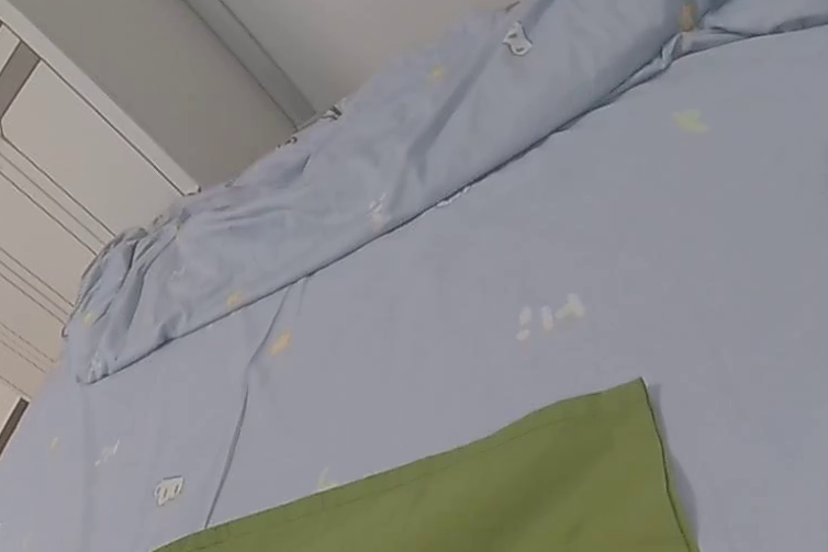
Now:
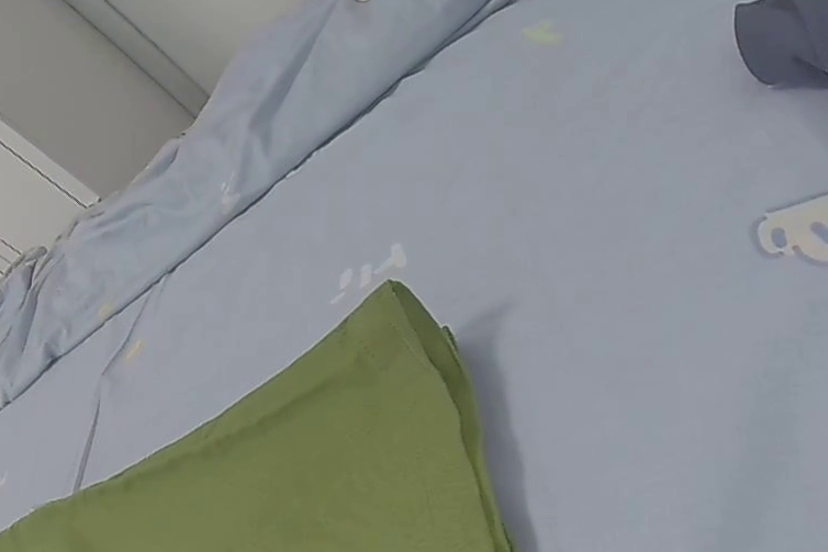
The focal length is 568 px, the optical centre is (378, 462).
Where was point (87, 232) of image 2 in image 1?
[209, 223]
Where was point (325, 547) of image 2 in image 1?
[542, 533]
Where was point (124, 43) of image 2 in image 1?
[229, 38]
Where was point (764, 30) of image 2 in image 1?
out of view
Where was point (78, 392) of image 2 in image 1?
[209, 375]
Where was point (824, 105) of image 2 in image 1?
out of view
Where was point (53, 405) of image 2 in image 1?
[175, 384]
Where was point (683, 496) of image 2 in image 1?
[818, 516]
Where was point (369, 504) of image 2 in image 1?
[581, 503]
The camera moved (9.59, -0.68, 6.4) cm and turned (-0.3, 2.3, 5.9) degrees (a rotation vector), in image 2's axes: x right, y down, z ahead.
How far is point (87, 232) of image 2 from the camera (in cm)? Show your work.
Same point in image 1: (209, 223)
Lens distortion: too large to triangulate
Depth by eye ≈ 71.4 cm
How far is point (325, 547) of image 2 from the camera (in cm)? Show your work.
Same point in image 1: (542, 533)
Lens distortion: small
Without the rotation = (542, 533) rotated by (0.3, -2.3, -5.9) degrees = (524, 513)
Parallax in x = 524 - 325 = 199 px
Pixels from centre = 524 - 378 = 146 px
Depth = (focal length × move right - pixels from centre × move ahead) / parallax = (568 × 9.59 - 146 × 6.4) / 199 = (5447.12 - 934.4) / 199 = 4512.72 / 199 = 22.7 cm
